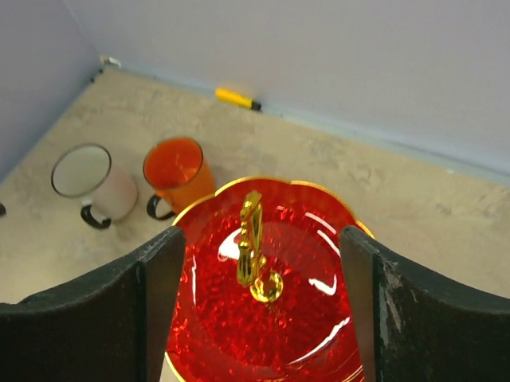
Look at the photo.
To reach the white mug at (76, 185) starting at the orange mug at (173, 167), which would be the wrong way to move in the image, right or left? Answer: right
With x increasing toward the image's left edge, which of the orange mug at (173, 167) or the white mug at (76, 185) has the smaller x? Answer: the orange mug
